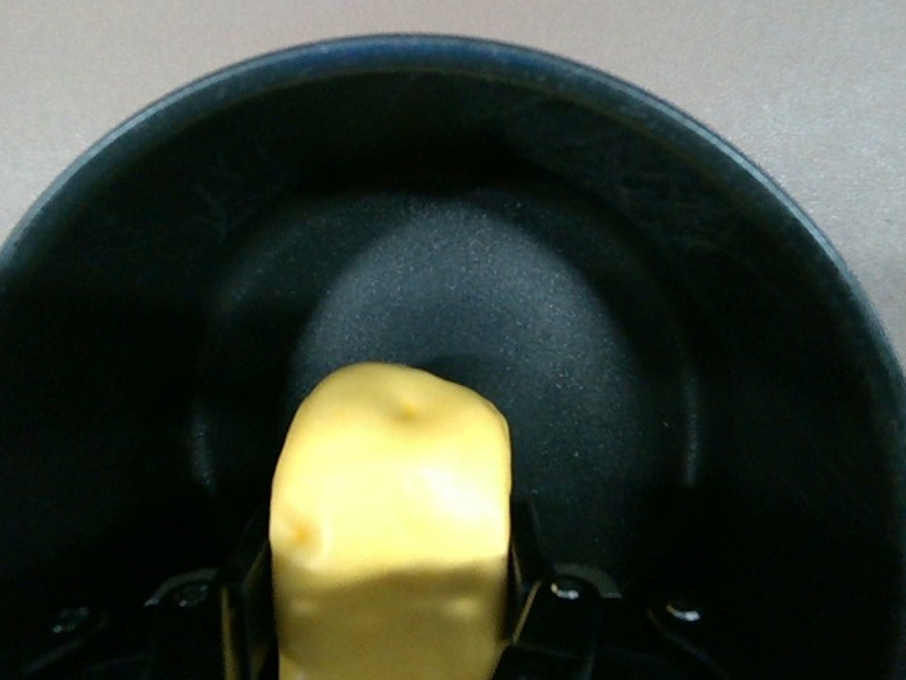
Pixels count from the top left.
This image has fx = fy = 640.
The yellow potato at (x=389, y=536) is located 4.1cm from the end effector's fingertips.
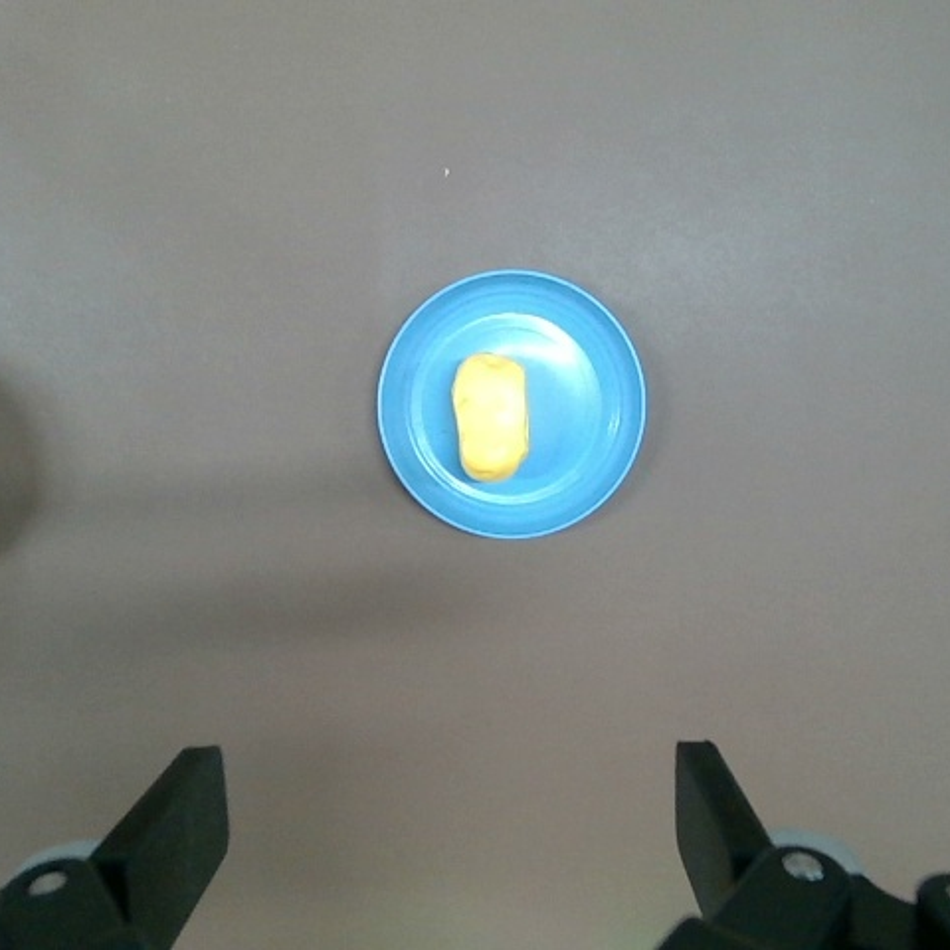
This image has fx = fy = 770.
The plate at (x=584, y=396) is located 43.9cm from the end effector's fingertips.
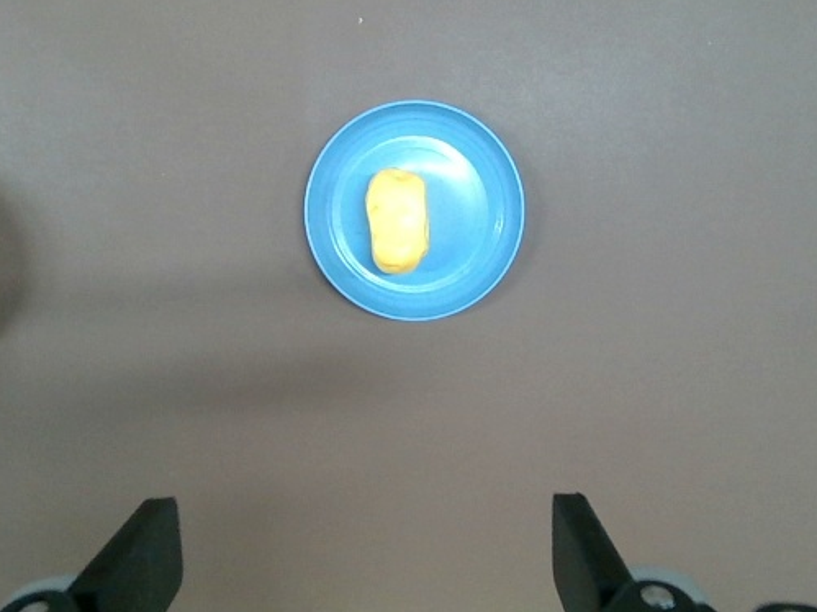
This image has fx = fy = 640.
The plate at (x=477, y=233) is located 44.1cm from the end effector's fingertips.
